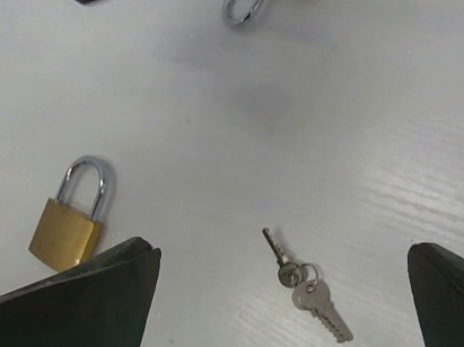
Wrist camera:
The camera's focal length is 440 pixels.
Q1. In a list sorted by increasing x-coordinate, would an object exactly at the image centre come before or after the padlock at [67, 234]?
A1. After.

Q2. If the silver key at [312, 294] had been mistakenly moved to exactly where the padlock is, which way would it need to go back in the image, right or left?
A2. Right.

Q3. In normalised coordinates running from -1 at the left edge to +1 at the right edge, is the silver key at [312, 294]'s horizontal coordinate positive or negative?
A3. Positive.

